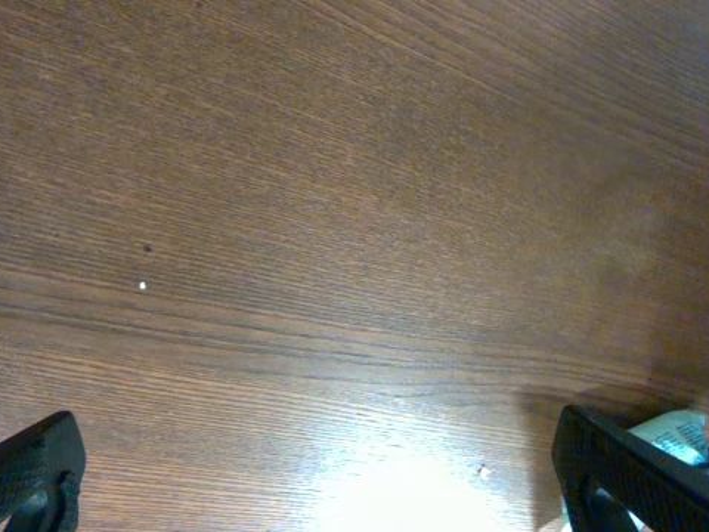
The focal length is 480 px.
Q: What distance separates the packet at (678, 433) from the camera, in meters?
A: 0.318 m
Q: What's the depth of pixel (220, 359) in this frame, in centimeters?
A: 22.4 cm
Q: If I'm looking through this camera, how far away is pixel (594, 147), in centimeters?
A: 28.6 cm
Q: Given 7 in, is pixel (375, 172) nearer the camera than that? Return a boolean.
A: False
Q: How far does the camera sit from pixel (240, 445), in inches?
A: 9.2 in
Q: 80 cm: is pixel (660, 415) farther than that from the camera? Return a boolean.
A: False
